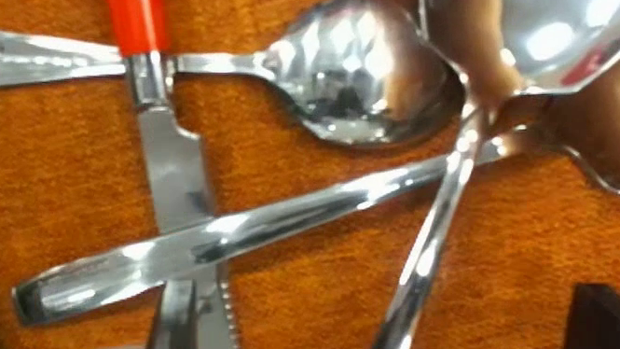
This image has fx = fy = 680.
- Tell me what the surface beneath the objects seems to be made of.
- The surface seems to be made of wood, with an orange-brown color.
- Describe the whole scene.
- Several pieces of shiny metal cutlery lie crossed over one another on an orange-brown surface. A knife with a red handle is on the left, with spoons around it and a long metal handle lying across its blade. A dark object is partly visible at the lower right edge.
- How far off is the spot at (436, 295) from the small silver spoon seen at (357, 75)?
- 6.2 centimetres
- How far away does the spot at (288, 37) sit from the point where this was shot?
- 17.7 centimetres
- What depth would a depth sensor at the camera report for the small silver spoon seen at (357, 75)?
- 17.6 centimetres
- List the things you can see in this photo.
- I can see a red-handled knife, several silver spoons, part of another utensil at the bottom, an orange-brown surface and a dark object at the lower right edge.
